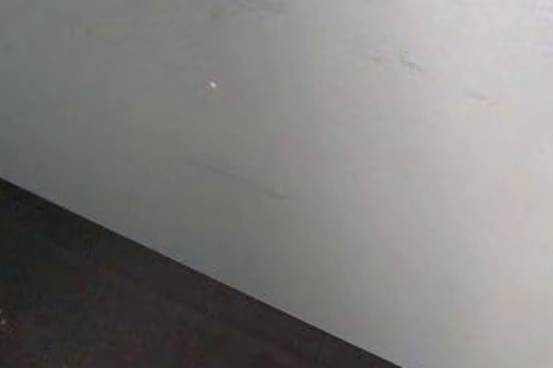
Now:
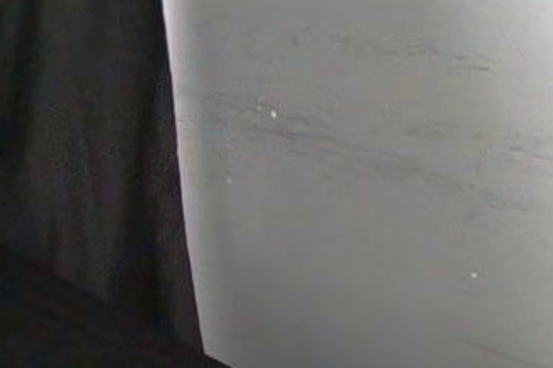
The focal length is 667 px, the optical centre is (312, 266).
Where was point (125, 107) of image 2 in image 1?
out of view
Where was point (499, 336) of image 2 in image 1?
[232, 158]
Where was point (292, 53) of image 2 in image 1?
out of view
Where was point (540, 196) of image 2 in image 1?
out of view
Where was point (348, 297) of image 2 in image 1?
[63, 106]
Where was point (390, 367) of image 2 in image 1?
[107, 192]
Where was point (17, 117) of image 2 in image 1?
out of view
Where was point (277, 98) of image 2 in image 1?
out of view
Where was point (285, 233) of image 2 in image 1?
out of view
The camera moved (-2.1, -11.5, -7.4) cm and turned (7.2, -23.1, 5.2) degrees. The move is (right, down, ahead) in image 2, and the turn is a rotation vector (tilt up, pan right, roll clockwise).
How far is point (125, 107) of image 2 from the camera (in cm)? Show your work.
Match in image 1: out of view, so can't triangulate
Estimated depth ≈ 92.1 cm
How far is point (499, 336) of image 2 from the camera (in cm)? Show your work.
Match in image 1: (232, 158)
Lens distortion: small
Without the rotation = (232, 158) rotated by (-7.2, 23.1, -5.2) degrees = (500, 237)
Disparity in y = 237 - 336 = -99 px
Pixels from centre = 237 - 266 = -29 px
Depth = (focal length * move down - pixels from centre * move ahead) / disparity = (667 * (-11.5) - (-29) * (-7.4)) / (-99) = (-7670.5 - 214.6) / (-99) = -7885.1 / (-99) = 79.6 cm
